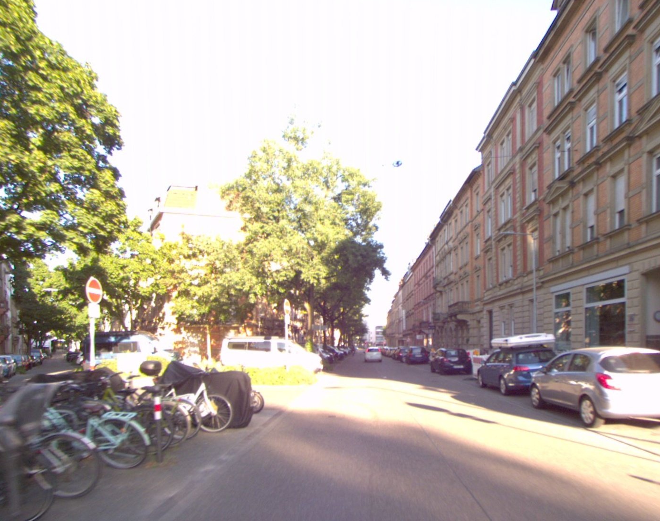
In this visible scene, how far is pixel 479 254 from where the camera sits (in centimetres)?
3521

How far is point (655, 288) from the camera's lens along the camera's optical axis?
1399cm

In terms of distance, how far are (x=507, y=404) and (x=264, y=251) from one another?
15548 millimetres

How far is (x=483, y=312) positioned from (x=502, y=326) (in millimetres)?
4207

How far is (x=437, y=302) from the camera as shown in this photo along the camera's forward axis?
54257 millimetres

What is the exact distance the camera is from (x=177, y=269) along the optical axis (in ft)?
112

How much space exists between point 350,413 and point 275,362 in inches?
431

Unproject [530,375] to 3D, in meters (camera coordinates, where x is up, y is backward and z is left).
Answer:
(-3.21, -11.58, -5.69)

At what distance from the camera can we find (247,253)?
28657mm

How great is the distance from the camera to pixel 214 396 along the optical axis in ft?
26.1

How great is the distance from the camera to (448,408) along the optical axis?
10.6 metres

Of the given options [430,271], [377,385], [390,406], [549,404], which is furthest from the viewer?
[430,271]

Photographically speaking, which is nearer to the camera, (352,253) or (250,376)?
(250,376)

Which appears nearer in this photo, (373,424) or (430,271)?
(373,424)

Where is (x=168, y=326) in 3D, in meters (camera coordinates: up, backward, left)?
(-6.30, -41.24, 15.06)

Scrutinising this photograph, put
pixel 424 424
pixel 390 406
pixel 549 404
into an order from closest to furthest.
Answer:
pixel 424 424 < pixel 549 404 < pixel 390 406

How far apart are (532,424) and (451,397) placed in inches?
187

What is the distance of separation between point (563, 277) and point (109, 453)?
19567mm

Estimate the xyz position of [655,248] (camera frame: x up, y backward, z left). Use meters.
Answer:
(0.38, -13.34, -10.25)

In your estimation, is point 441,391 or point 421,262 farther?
point 421,262

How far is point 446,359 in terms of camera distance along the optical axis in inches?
865

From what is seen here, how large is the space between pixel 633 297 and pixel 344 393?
1046 cm

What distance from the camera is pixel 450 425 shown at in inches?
327
